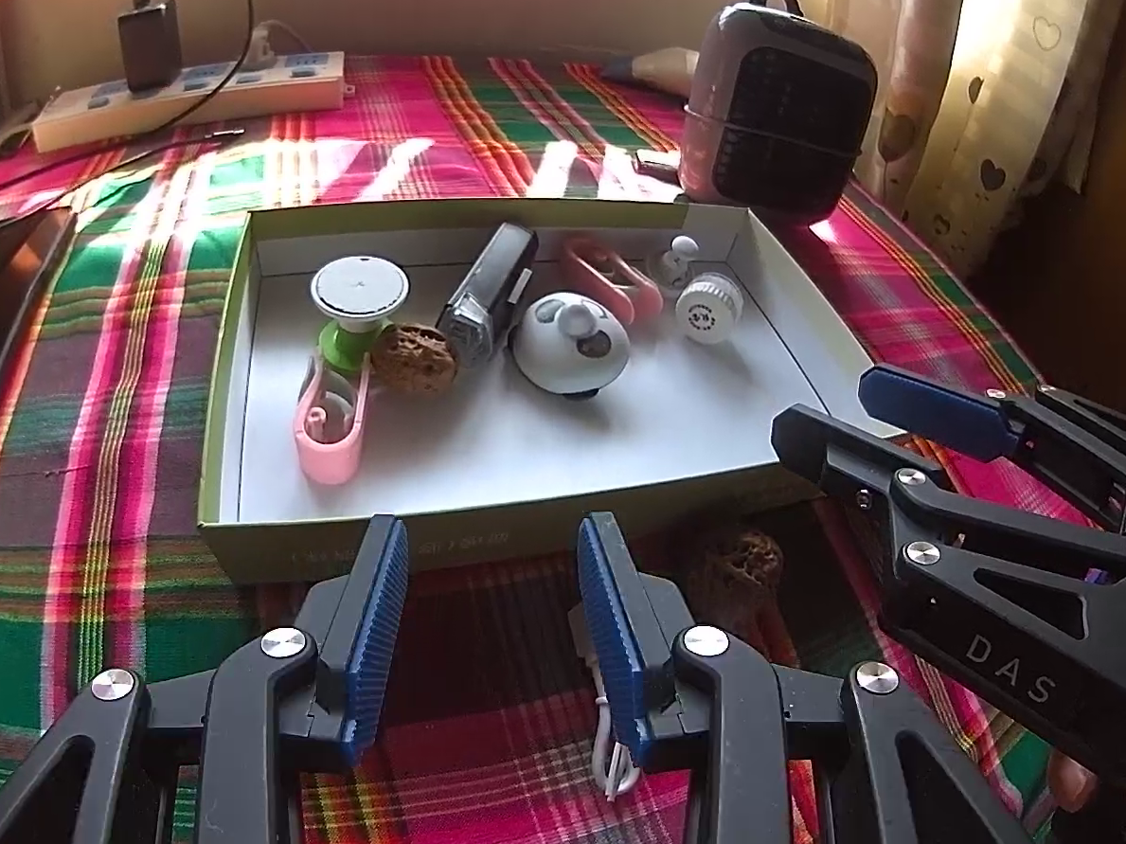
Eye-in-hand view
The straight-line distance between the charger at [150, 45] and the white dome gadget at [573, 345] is 37.7 cm.
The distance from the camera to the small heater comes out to 28.0 cm.
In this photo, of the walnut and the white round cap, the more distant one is the white round cap.
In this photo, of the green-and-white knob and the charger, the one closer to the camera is the green-and-white knob.
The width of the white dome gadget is 4.2 cm.
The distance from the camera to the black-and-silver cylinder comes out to 20.6 cm.
